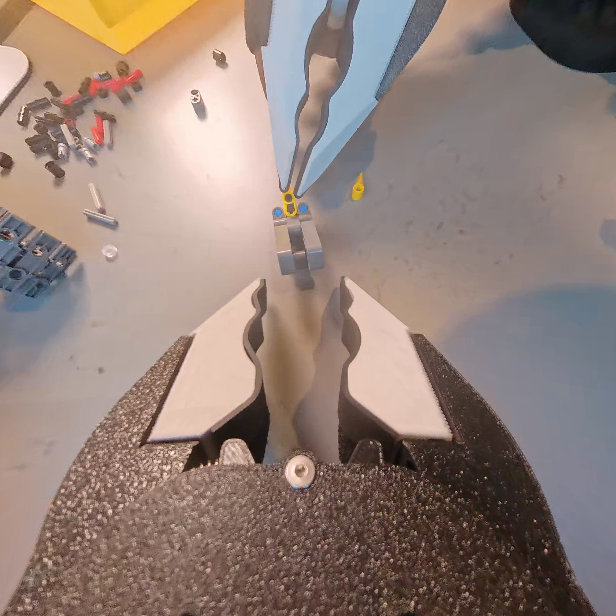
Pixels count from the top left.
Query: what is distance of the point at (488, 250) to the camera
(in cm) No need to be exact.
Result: ~17 cm
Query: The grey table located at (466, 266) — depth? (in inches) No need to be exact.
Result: ~6 in
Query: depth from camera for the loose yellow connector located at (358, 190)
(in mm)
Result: ~178 mm
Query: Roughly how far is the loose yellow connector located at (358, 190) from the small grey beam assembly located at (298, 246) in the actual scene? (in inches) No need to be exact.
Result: ~3 in
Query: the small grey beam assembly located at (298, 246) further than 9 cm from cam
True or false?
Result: True
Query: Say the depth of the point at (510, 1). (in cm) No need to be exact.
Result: ~23 cm
